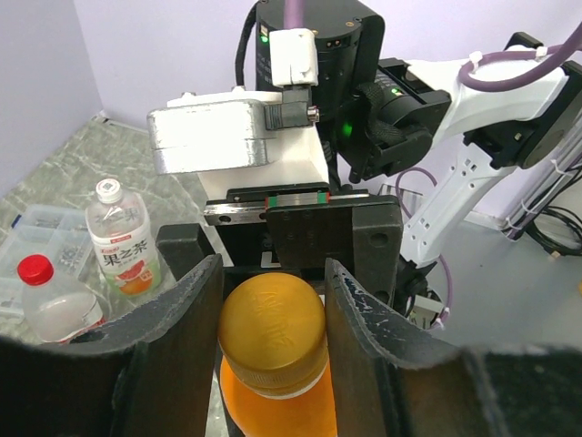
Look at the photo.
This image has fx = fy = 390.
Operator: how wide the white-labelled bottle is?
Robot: roughly 7.6 centimetres
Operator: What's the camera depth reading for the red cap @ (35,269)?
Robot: roughly 42.0 centimetres
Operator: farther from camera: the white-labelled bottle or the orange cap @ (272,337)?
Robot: the white-labelled bottle
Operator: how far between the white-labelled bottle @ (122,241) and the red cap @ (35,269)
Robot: roughly 12.7 centimetres
